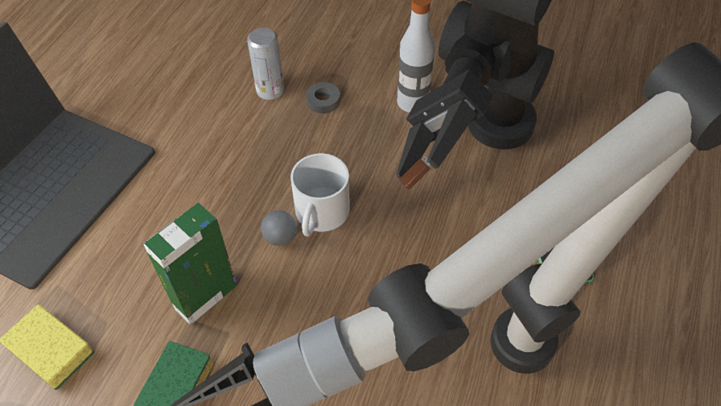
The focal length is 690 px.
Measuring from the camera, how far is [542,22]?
142.5 centimetres

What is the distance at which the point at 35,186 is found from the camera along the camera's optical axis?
3.819 feet

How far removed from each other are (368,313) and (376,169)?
569 millimetres

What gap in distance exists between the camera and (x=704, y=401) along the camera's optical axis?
0.957 meters

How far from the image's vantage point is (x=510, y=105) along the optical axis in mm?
1166

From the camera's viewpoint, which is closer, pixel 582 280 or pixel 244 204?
pixel 582 280

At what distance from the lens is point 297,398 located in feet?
2.140

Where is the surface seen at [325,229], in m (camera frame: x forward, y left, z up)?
(1.122, 0.057, -0.044)

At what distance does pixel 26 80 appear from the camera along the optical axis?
1185 mm

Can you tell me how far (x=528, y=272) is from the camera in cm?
88.8

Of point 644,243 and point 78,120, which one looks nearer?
point 644,243

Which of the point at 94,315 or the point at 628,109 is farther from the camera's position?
the point at 628,109

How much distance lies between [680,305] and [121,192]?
91.7 cm

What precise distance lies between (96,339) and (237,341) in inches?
8.25

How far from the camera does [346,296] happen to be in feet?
3.460

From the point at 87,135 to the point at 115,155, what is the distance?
0.074m

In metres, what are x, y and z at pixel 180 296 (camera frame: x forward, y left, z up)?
(0.960, 0.251, -0.130)
